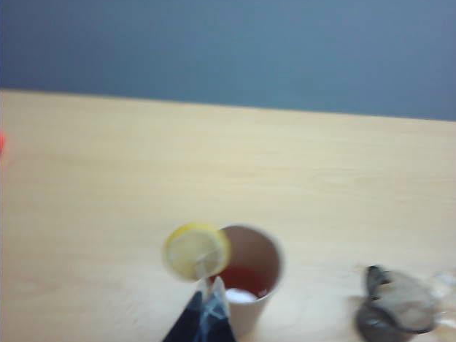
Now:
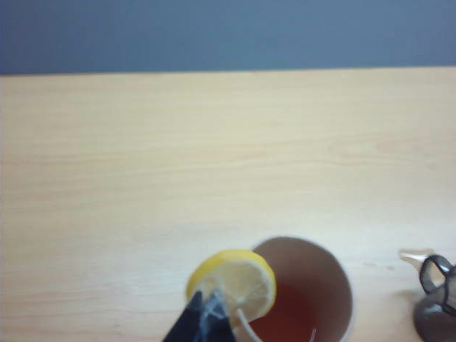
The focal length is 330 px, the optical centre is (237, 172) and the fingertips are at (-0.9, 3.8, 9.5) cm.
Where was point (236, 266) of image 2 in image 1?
[198, 235]
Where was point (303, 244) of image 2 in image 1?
[255, 233]
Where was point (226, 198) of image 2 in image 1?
[216, 205]
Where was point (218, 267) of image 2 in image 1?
[186, 233]
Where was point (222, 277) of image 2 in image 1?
[188, 240]
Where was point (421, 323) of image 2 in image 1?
[361, 320]
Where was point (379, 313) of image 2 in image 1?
[327, 308]
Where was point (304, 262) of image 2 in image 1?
[255, 247]
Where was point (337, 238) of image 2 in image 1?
[302, 248]
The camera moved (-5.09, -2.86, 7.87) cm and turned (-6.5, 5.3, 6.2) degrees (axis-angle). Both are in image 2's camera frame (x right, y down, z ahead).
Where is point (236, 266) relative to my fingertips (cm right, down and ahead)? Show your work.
In image 1: (198, 235)
Lens distortion: small
Corrected for the turn = (198, 235) rotated by (6.5, -5.3, -6.2) degrees = (173, 203)
Shift in x = 173 - 236 = -63 px
Pixels from centre = 173 - 237 = -64 px
Depth = (focal length * move right - pixels from centre * move ahead) / shift = (330 * (-5.09) - (-64) * 7.87) / (-63) = (-1679.7 - (-503.68)) / (-63) = -1176.02 / (-63) = 18.7 cm
Right of the camera = (x - centre x) * depth / focal length = (236 - 237) * 18.7 / 330 = -0.1 cm
Down from the camera = (y - centre y) * depth / focal length = (266 - 172) * 18.7 / 330 = 5.3 cm
From the fingertips = (right, down, depth) - fingertips = (-0.1, 5.3, 18.7) - (-0.9, 3.8, 9.5) = (0.8, 1.5, 9.2) cm
Is that point where the fingertips would close? no
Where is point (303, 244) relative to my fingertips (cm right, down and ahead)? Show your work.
In image 1: (255, 233)
Lens distortion: small
Corrected for the turn = (255, 233) rotated by (6.5, -5.3, -6.2) degrees = (229, 194)
Shift in x = 229 - 303 = -74 px
Pixels from centre = 229 - 237 = -8 px
Depth = (focal length * move right - pixels from centre * move ahead) / shift = (330 * (-5.09) - (-8) * 7.87) / (-74) = (-1679.7 - (-62.96)) / (-74) = -1616.74 / (-74) = 21.8 cm
Right of the camera = (x - centre x) * depth / focal length = (303 - 237) * 21.8 / 330 = 4.4 cm
Down from the camera = (y - centre y) * depth / focal length = (244 - 172) * 21.8 / 330 = 4.8 cm
From the fingertips = (right, down, depth) - fingertips = (4.4, 4.8, 21.8) - (-0.9, 3.8, 9.5) = (5.3, 1.0, 12.3) cm
Is that point where the fingertips would close? no
